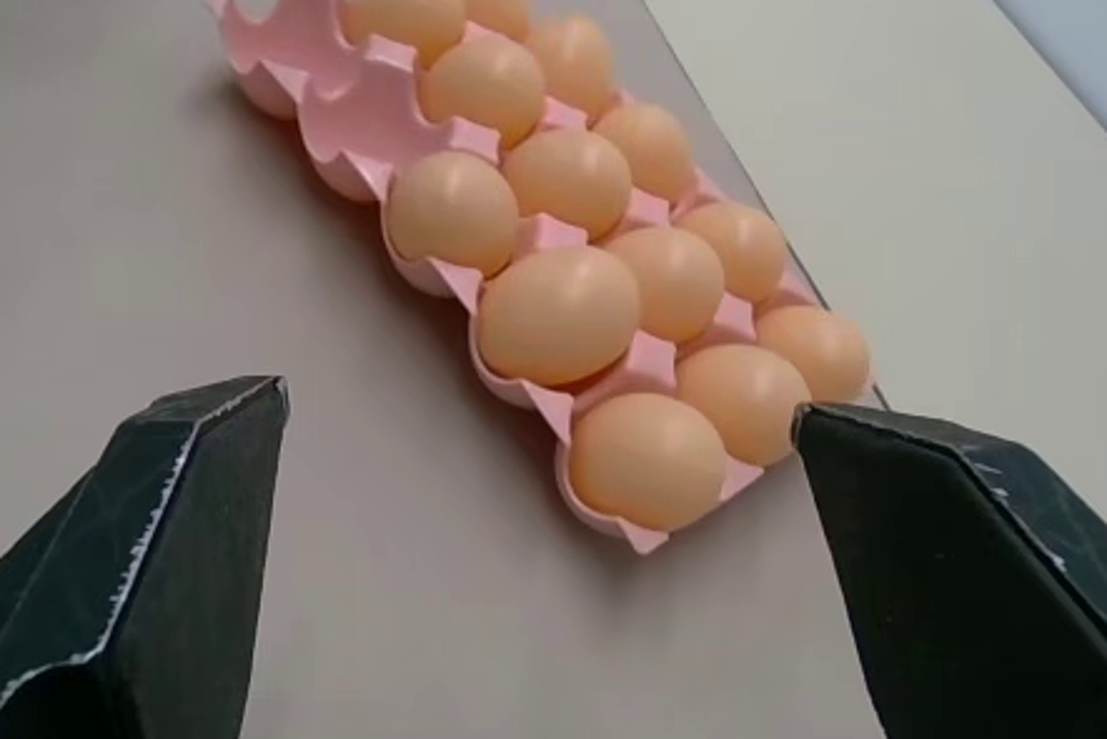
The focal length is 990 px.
<question>Of the two, the pink carton and the egg @ x=647, y=462, which is closest to the camera?</question>
<answer>the egg</answer>
<question>How much jaw opening does the egg @ x=647, y=462 require? Roughly is fine.</question>
<answer>~41mm</answer>
<question>Estimate the distance that separates the pink carton @ x=346, y=91 and the egg @ x=647, y=462. Roughly is fine.</question>
<answer>~158mm</answer>
